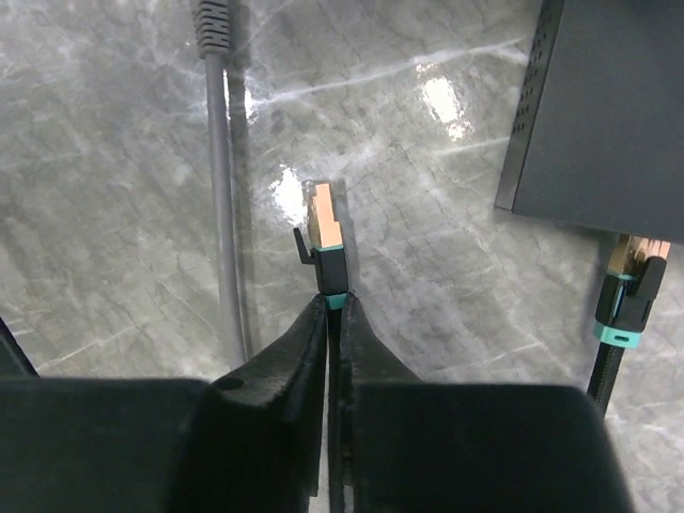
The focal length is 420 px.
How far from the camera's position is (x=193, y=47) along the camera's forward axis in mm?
145

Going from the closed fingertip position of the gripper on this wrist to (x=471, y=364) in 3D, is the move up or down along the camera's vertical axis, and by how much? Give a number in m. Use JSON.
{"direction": "down", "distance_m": 0.022}

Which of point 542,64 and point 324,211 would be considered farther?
point 324,211

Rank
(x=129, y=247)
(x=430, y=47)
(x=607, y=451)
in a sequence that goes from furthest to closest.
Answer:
(x=129, y=247)
(x=430, y=47)
(x=607, y=451)

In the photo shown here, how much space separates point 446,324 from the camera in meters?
0.151

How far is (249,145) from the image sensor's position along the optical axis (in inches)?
5.85

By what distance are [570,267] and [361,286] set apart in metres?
0.072

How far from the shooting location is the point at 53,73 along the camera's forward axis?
0.153m

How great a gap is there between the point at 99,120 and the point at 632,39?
17.1 centimetres

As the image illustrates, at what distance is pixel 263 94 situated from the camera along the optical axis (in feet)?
0.475

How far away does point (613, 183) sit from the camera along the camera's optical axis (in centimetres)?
11.2

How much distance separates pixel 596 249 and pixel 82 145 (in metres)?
0.188

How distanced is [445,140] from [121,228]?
124 mm

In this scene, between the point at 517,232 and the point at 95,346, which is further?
the point at 95,346

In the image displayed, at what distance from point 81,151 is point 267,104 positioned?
0.075 m

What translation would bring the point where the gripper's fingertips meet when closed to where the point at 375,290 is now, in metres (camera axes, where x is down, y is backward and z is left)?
(-0.006, -0.003, -0.015)

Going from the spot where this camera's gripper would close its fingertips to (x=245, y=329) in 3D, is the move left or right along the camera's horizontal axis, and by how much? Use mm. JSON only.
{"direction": "left", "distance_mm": 35}

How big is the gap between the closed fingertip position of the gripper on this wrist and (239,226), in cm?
4.6

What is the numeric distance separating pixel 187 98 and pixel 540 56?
116 millimetres

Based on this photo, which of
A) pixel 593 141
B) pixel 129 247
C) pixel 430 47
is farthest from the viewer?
pixel 129 247

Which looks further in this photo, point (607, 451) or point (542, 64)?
point (542, 64)

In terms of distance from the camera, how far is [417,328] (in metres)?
0.152

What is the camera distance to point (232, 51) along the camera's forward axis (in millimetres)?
144

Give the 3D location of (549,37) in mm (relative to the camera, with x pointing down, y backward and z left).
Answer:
(-58, -112, -54)

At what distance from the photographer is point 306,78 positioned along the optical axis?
0.142 metres

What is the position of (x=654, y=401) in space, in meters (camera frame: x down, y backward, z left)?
(0.052, -0.146, -0.107)

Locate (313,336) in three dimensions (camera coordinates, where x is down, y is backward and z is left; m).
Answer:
(0.020, -0.105, 0.009)
